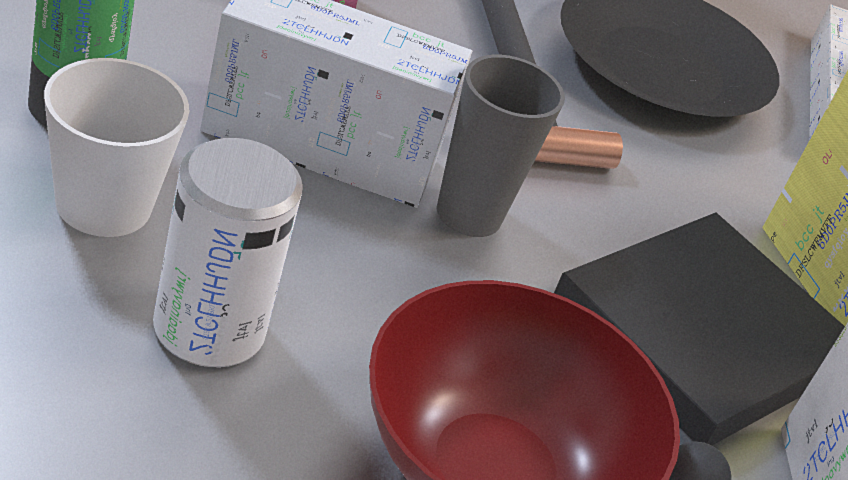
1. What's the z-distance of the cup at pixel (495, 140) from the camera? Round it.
90 cm
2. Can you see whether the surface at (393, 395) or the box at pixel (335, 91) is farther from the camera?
The box at pixel (335, 91)
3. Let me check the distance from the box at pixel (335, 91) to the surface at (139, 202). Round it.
15 cm
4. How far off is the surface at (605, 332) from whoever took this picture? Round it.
83 cm
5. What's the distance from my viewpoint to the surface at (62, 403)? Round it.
77 cm
